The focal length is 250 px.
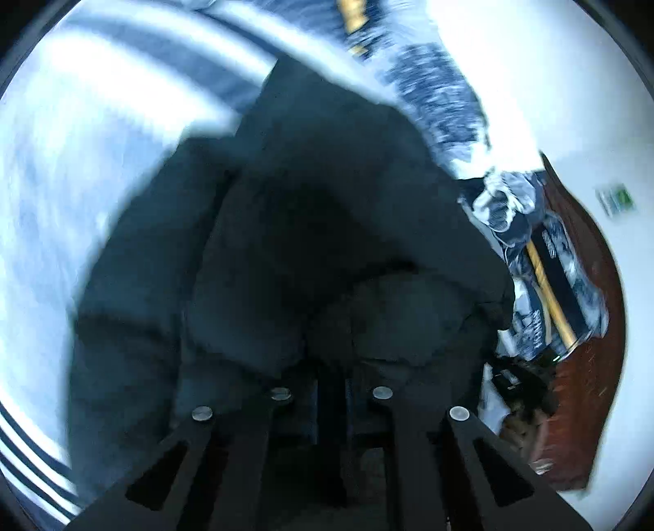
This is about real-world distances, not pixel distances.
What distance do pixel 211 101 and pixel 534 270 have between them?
1373 mm

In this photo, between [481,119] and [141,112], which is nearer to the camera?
[141,112]

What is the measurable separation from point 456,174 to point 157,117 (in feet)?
2.309

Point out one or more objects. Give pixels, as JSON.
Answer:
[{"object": "light bed sheet", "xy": [61, 184]}, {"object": "large dark garment", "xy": [307, 225]}]

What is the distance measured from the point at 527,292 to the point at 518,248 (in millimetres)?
182

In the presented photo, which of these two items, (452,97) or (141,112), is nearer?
(141,112)

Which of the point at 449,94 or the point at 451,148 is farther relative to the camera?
the point at 451,148

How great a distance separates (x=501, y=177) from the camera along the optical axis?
0.608m

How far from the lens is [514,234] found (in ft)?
2.304

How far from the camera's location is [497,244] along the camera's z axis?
752 millimetres

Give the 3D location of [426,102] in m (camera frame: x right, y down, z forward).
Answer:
(0.264, -0.477, 0.505)

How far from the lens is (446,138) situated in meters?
0.554

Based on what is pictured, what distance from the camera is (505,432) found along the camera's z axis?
0.231 m

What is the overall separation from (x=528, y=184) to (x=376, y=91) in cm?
58.5

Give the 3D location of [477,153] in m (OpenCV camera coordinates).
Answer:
(0.433, -0.368, 0.558)

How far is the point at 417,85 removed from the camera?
0.479 m

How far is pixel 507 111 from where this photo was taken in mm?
516

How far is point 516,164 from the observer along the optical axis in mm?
623
